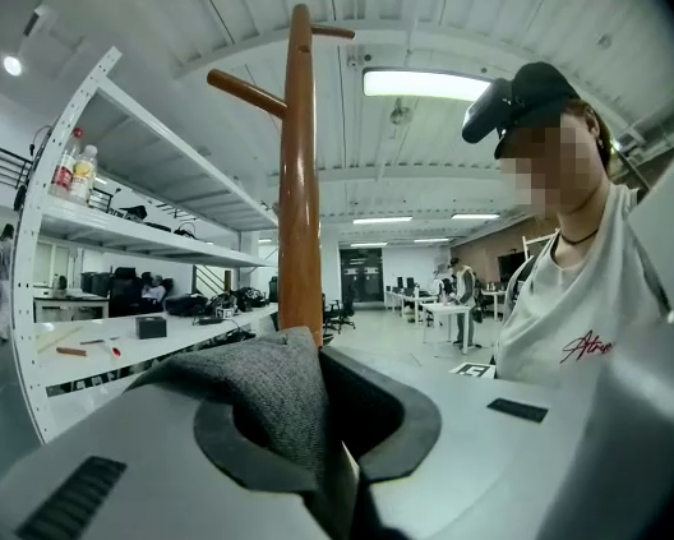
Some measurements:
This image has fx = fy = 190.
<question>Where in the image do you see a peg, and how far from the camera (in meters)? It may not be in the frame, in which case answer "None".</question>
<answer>column 248, row 90, 0.12 m</answer>
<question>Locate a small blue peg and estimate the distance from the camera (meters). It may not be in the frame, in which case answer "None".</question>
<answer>None</answer>
